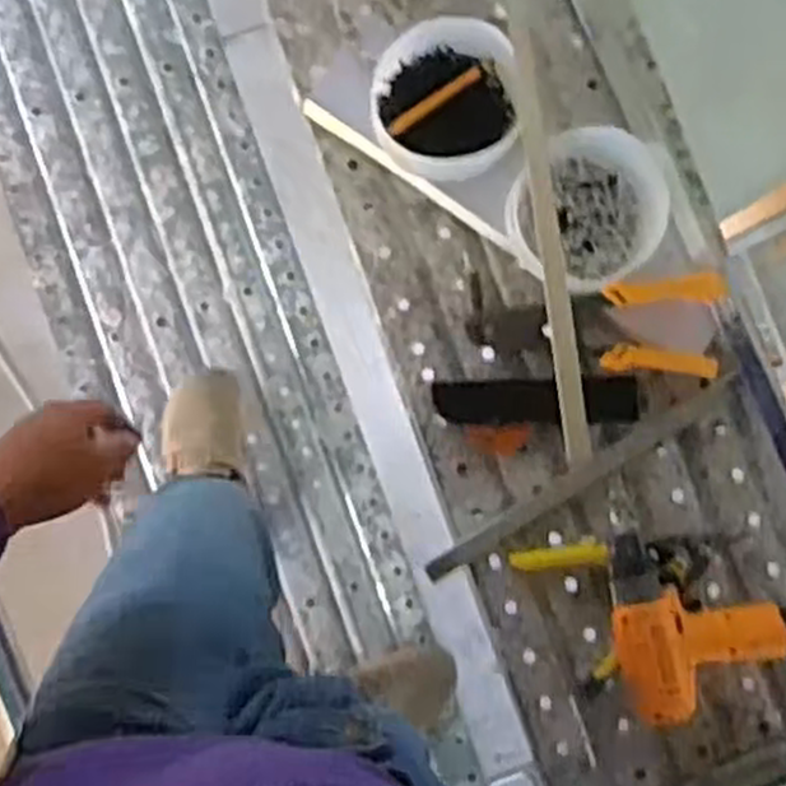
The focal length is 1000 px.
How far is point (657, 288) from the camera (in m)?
1.022
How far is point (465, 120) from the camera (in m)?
0.981
